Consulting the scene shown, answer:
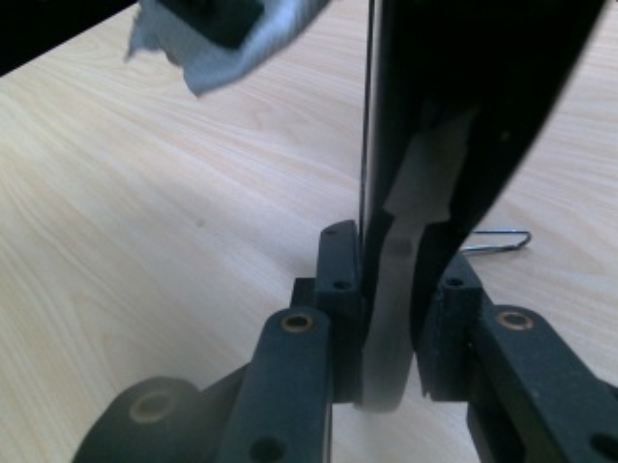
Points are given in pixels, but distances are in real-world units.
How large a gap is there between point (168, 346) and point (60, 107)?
318mm

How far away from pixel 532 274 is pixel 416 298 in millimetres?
145

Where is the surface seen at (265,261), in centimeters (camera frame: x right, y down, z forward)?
(-2.4, 1.7, 23.7)

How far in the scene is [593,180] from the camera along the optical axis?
0.216 m

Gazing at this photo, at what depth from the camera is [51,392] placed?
8.58 inches

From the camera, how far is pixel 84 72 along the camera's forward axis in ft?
1.509

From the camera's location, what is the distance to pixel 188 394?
0.062 m

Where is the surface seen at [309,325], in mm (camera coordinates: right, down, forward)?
(0, 16, 73)

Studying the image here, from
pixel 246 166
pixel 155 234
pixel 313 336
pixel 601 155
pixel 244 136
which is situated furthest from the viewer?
pixel 244 136

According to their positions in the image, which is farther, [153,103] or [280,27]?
[153,103]

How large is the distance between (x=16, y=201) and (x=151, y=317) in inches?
7.30

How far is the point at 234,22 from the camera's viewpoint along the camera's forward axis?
6.49 inches

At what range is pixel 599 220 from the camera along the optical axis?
20.0cm

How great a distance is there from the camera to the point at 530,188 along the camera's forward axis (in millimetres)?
224

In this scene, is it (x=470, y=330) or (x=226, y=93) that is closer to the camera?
(x=470, y=330)

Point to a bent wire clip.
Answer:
(499, 238)

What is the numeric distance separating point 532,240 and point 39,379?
0.856ft

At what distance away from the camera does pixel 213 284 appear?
236 millimetres
